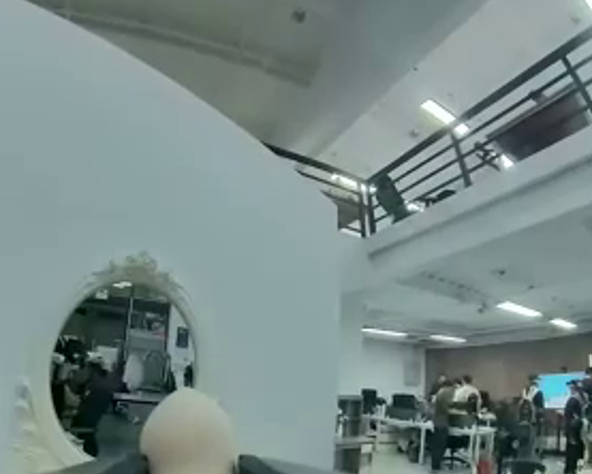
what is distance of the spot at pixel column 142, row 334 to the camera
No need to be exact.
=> 0.9 meters
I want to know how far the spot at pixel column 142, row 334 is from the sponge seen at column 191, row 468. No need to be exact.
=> 0.9 meters
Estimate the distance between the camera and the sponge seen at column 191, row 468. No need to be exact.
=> 0.1 meters
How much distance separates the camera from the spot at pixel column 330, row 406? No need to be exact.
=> 1.2 meters
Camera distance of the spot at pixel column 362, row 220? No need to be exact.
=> 4.0 meters
